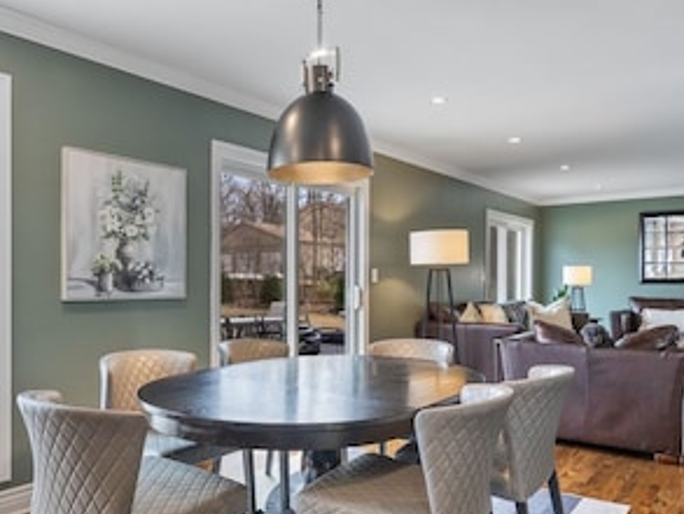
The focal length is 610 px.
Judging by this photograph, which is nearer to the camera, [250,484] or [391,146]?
[250,484]

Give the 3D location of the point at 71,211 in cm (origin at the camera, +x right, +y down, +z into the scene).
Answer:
(-140, -23, 307)

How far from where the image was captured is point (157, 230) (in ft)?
11.6

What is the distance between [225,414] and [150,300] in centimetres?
193

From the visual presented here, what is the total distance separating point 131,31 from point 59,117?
1.88 feet

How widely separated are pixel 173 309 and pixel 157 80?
1359 millimetres

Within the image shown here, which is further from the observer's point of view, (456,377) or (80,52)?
(80,52)

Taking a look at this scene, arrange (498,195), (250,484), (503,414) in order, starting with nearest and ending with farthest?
1. (503,414)
2. (250,484)
3. (498,195)

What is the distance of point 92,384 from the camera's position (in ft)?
10.5

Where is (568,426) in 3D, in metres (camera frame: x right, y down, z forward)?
(1.52, 1.16, 4.28)

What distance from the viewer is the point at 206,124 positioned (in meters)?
3.95

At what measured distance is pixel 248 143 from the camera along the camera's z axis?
430cm

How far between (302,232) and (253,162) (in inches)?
31.6

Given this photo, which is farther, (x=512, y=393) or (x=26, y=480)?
(x=26, y=480)

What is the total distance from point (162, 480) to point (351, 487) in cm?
62

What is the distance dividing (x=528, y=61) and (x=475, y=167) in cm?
342

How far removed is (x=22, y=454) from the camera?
112 inches

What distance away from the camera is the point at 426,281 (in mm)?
6565

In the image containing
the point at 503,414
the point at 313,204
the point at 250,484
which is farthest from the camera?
the point at 313,204

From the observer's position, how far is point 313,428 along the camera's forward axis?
66.0 inches

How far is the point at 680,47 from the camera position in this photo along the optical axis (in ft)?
11.5

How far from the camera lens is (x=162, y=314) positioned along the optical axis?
3.58 meters

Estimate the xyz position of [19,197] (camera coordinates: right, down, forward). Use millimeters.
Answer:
(-1568, -285, 2873)
